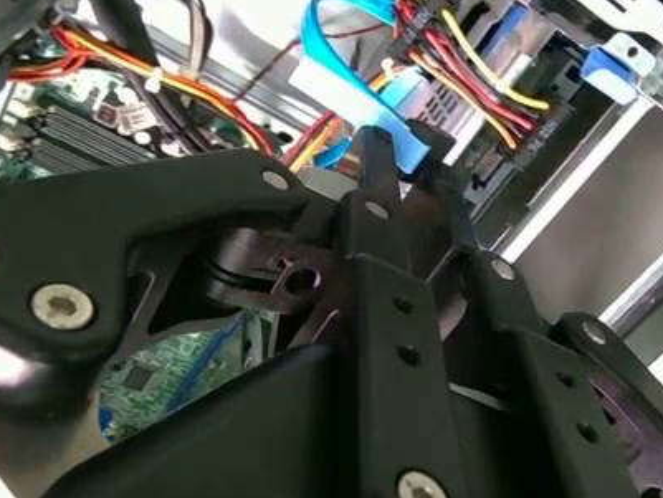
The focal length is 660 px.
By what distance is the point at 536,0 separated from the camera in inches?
8.44

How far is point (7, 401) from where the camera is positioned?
0.07 m

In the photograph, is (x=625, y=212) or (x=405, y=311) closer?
(x=405, y=311)

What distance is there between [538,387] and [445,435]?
0.02 meters

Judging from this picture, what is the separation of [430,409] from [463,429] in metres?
0.01

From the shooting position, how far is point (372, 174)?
0.14 meters

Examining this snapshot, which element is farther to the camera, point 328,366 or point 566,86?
point 566,86

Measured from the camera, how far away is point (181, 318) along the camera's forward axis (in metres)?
0.11

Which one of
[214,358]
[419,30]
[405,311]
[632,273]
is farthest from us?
[214,358]

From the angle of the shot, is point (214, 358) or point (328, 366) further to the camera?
point (214, 358)

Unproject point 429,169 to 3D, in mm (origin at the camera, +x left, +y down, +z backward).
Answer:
(-23, -19, -155)

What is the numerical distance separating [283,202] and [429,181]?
5.0 cm

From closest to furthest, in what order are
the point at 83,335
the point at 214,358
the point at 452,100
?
the point at 83,335, the point at 452,100, the point at 214,358

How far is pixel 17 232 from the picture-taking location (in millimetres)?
76

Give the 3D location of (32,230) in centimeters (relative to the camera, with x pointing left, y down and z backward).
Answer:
(3.5, -0.2, -7.7)

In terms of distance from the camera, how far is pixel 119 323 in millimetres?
72

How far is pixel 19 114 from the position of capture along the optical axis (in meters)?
0.31

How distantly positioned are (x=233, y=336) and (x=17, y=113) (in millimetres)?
168

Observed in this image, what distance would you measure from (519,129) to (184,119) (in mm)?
143

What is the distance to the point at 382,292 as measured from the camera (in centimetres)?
9.3

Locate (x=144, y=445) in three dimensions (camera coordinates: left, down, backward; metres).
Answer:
(0.019, 0.020, -0.066)

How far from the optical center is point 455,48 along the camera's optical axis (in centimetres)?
18.9

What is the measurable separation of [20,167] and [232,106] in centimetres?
15.3
